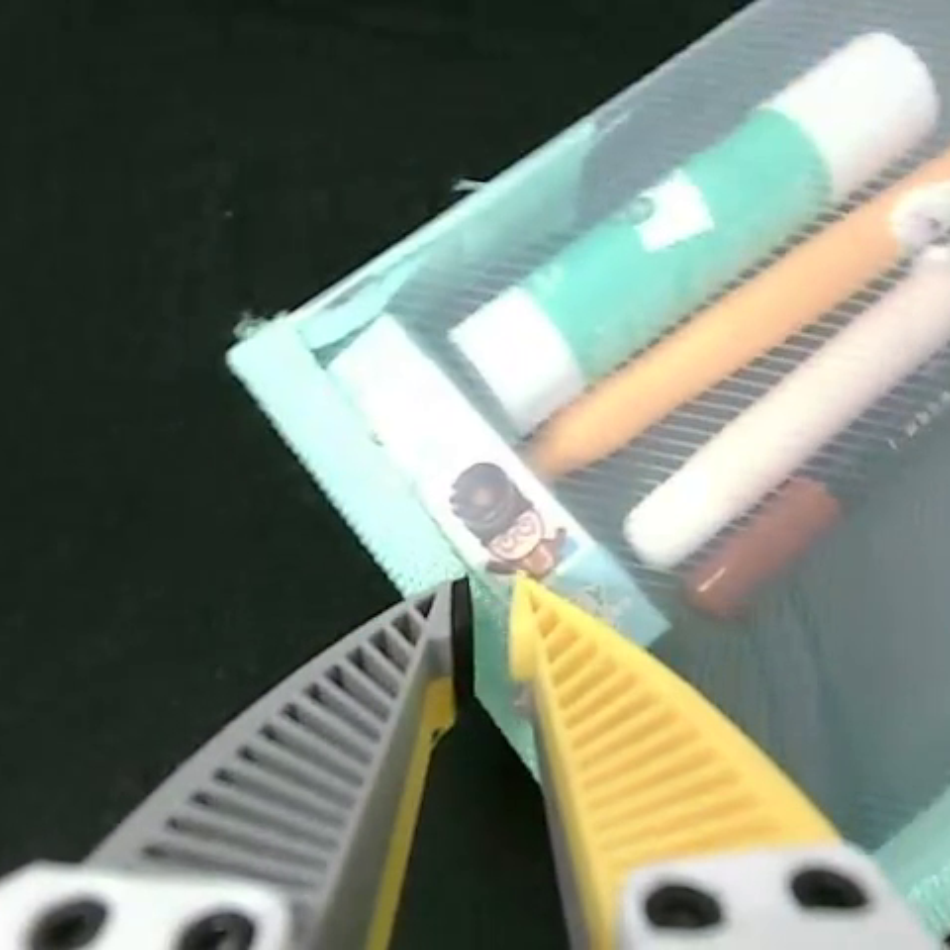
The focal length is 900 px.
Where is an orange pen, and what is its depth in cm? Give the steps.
Location: (850, 246)
Edges: (837, 223), (875, 280)
Apparent size = √((875 - 837)² + (280 - 223)²) = 69 px
Physical size ≈ 1.1 cm
Depth = focal length × physical size / apparent size = 900 × 1.1 / 69 = 14.3 cm
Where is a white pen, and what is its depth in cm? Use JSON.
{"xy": [830, 426], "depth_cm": 14.3}
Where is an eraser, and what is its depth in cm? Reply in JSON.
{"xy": [434, 426], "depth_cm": 13.6}
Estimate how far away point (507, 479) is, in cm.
13.6
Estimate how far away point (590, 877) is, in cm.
8.1
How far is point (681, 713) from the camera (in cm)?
10.0
